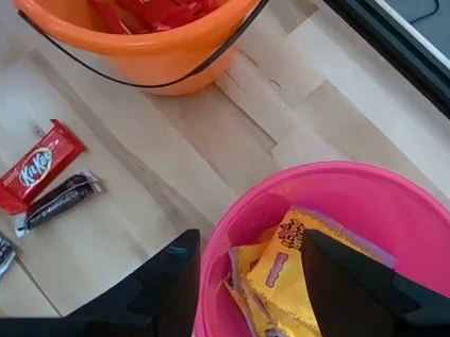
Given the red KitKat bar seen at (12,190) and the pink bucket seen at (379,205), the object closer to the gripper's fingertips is the pink bucket.
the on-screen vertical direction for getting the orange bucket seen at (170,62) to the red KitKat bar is down
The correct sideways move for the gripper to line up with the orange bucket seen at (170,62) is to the left.
